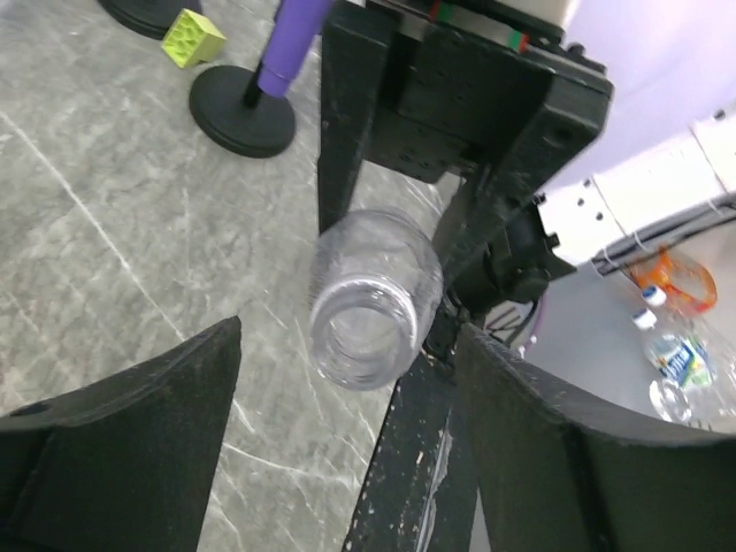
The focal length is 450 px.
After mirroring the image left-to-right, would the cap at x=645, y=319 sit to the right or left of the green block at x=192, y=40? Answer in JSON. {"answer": "left"}
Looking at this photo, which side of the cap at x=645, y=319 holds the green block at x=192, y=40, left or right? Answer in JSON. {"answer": "left"}
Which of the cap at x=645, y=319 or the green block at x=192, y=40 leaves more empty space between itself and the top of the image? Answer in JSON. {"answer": "the cap"}
